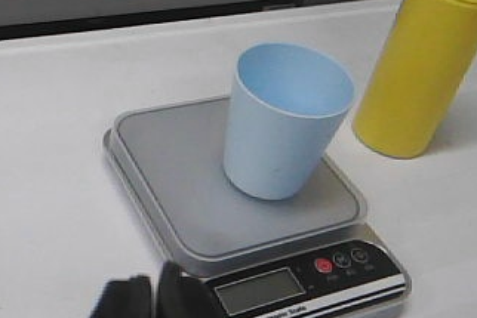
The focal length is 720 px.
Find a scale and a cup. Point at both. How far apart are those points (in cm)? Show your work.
Scale: at (301, 275), depth ≈ 45.7 cm
Cup: at (291, 95), depth ≈ 48.0 cm
Gap across the image ≈ 11.6 cm
Depth gap = 48.0 − 45.7 = 2.3 cm
Total distance = √(gap across the image² + depth gap²) = √(11.6² + 2.3²) = 11.8 cm
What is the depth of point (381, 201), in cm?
54.7
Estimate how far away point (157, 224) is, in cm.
46.9
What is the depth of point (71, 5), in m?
0.652
